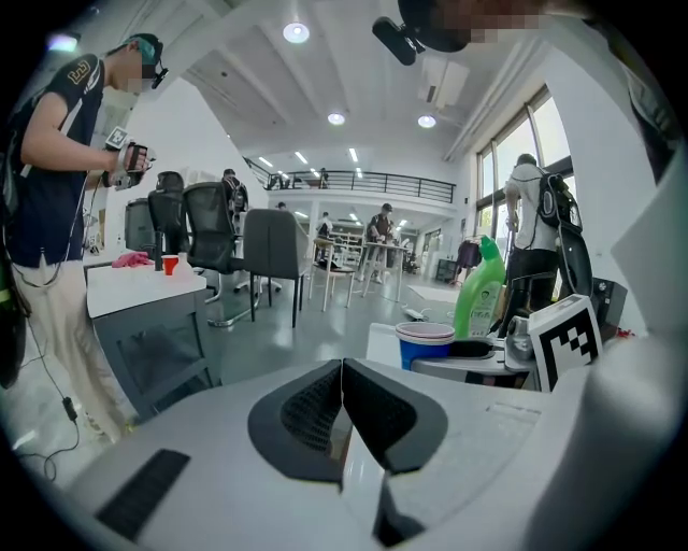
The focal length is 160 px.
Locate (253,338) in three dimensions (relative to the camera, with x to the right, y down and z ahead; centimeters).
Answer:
(-58.3, 41.9, 96.1)

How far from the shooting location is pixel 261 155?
18.059 feet

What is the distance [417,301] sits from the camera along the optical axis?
2274 mm

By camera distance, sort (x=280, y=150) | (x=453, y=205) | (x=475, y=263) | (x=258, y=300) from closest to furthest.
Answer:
(x=258, y=300) → (x=475, y=263) → (x=453, y=205) → (x=280, y=150)

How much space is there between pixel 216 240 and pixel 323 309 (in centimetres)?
108.6

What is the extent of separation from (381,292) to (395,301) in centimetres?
44.2

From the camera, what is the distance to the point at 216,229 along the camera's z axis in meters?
0.937

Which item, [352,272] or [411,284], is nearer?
[352,272]

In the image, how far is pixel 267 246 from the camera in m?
0.935

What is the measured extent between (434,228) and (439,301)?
13.827 feet

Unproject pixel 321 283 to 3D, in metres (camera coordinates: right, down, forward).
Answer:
(-0.316, 0.134, 2.653)

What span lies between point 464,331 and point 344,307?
153.8cm

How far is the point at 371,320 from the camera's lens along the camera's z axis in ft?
4.948

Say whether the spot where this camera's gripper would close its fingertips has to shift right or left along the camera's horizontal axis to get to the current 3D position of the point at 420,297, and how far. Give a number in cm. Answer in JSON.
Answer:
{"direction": "right", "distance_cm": 131.5}

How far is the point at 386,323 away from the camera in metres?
1.467

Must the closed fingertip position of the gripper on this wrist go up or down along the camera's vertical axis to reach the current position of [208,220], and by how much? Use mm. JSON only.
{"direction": "up", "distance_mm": 439}

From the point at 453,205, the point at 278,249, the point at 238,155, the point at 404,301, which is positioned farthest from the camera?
the point at 453,205

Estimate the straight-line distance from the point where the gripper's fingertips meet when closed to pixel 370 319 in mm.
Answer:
1482

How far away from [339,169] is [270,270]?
6.095 m

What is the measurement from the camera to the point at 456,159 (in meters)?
4.252

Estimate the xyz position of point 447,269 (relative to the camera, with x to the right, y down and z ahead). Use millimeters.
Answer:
(3331, -184, 4535)

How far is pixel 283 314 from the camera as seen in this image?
1.371 metres

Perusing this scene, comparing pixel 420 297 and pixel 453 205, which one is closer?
pixel 420 297

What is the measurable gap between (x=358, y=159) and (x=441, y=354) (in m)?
6.681

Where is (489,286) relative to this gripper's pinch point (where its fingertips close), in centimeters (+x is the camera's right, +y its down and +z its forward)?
(24.8, -3.4, 11.2)

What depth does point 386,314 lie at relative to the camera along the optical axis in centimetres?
166.8
